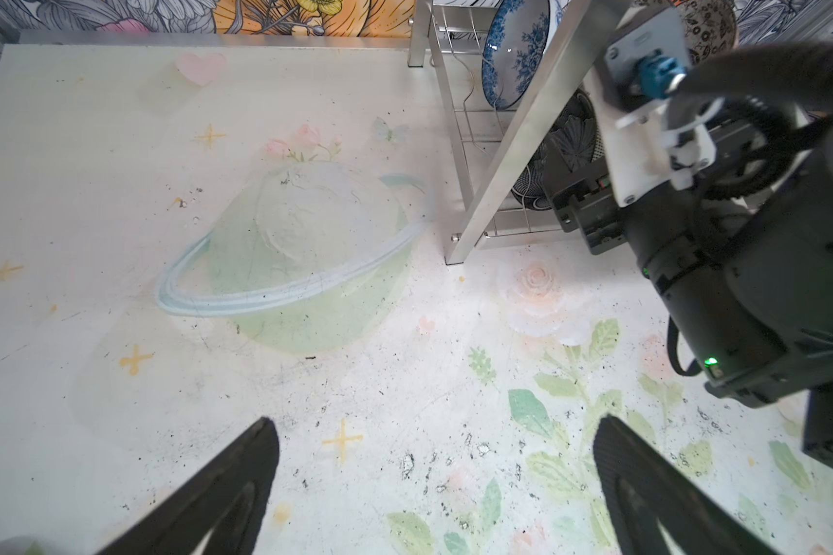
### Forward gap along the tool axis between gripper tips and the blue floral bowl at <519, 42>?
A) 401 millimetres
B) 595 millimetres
A)

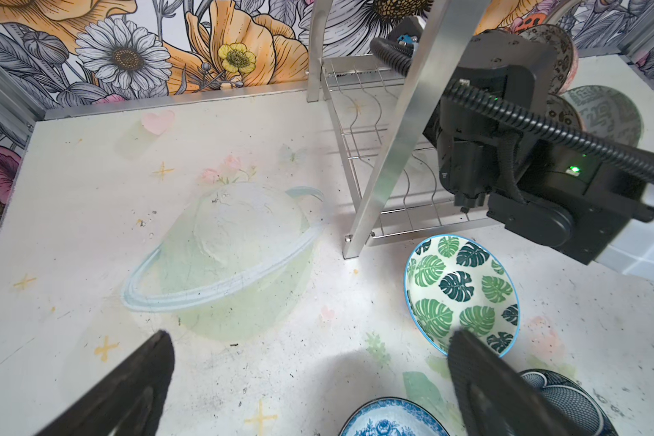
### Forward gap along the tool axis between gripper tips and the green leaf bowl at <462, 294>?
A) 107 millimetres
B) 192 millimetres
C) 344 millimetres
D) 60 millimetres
B)

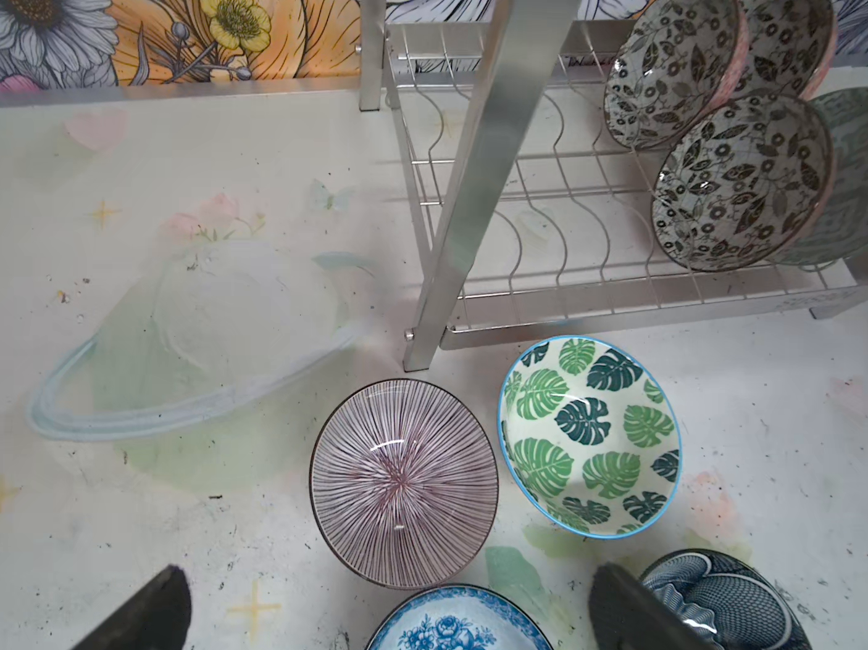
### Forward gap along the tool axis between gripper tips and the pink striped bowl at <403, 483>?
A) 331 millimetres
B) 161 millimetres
B)

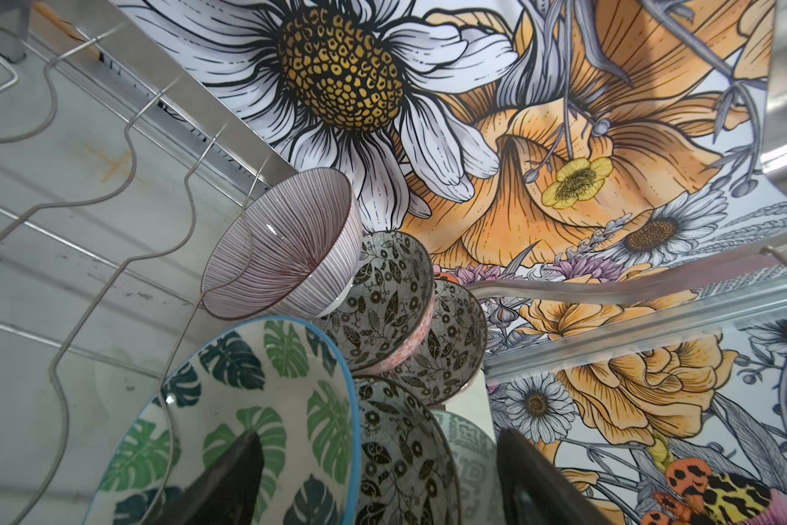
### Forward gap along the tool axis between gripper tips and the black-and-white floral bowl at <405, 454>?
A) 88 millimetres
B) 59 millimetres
B)

